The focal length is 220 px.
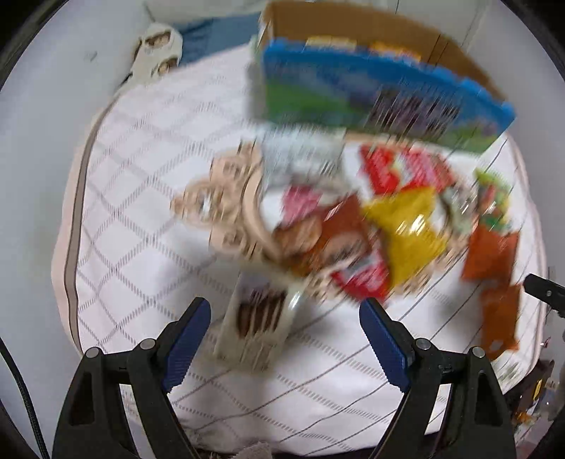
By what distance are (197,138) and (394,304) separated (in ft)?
0.944

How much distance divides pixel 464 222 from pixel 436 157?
3.63 inches

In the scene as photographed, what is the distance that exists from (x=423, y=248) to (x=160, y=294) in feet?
0.964

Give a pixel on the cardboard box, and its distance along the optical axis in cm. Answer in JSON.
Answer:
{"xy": [371, 81], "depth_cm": 14.1}

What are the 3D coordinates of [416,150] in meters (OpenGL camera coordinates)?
(0.167, 0.112, -0.221)

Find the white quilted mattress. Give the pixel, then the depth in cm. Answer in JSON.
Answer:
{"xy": [148, 198], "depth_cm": 22.5}

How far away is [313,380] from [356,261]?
0.474ft

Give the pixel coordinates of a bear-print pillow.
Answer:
(159,46)

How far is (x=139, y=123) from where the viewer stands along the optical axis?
0.746 feet

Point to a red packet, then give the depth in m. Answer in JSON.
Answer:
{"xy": [399, 170], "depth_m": 0.211}

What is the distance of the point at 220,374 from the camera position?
214 mm

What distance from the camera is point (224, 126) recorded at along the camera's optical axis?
0.729ft

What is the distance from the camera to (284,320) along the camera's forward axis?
212 mm

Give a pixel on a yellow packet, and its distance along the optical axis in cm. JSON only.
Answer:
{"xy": [406, 226], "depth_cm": 18.9}

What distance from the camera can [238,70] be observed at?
24.8 cm

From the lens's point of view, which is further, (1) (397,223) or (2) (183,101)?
(2) (183,101)

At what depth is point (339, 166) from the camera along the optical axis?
0.707ft

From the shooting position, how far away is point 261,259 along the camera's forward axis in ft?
0.703

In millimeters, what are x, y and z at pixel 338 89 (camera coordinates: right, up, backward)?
(48, 132, -154)

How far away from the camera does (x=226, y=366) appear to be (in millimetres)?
212
